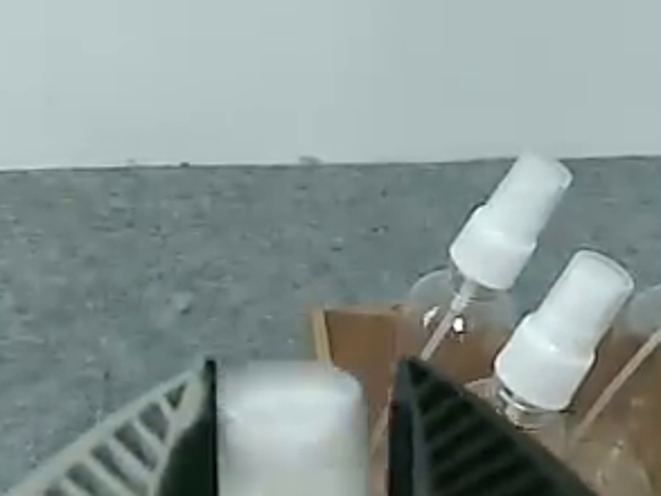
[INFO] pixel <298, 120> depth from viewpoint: 66.0 cm
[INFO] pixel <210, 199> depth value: 61.0 cm
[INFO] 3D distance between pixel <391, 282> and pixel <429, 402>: 44.7 cm
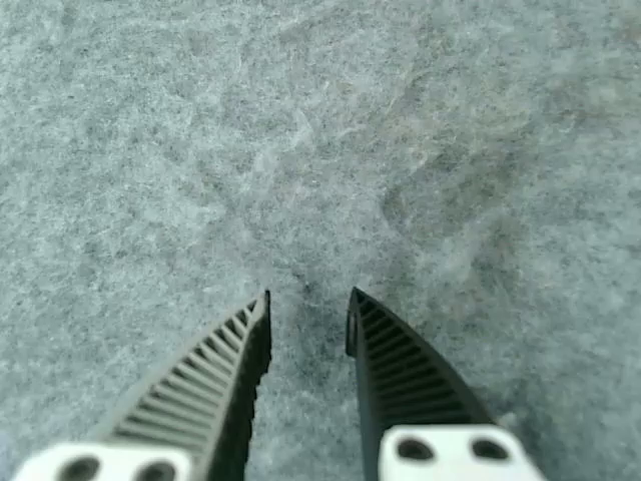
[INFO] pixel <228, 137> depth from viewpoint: 16.7 cm
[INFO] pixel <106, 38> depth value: 18.5 cm
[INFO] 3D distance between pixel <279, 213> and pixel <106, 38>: 10.8 cm
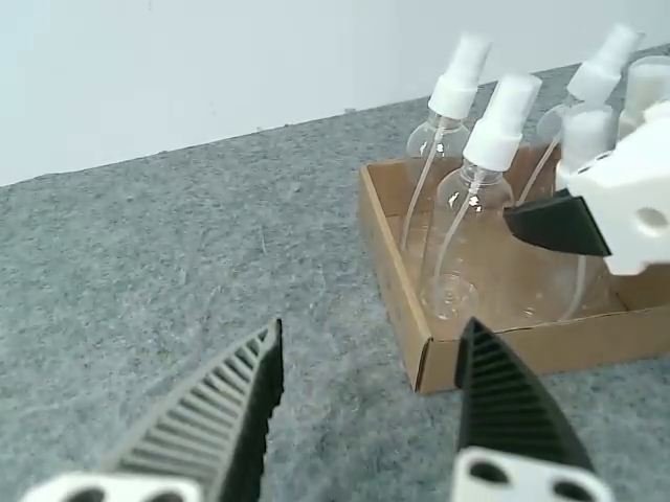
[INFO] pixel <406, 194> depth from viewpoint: 40.5 cm
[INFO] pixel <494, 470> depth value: 7.5 cm
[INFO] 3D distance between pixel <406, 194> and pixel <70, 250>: 30.4 cm
